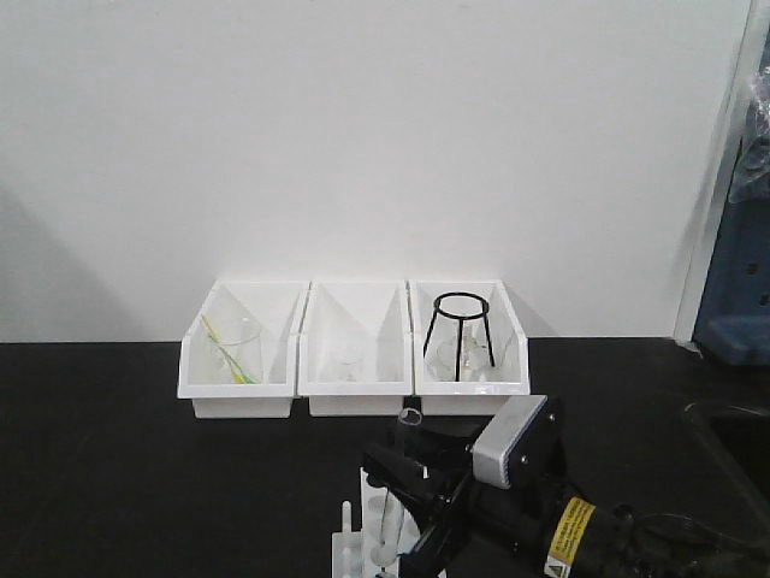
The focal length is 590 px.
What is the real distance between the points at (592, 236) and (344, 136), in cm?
42.7
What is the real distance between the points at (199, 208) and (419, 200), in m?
0.344
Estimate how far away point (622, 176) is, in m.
0.924
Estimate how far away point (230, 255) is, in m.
0.952
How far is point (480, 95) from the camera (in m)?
0.861
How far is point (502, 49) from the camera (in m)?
0.837
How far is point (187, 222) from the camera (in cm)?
93.5
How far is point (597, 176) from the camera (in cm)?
92.0
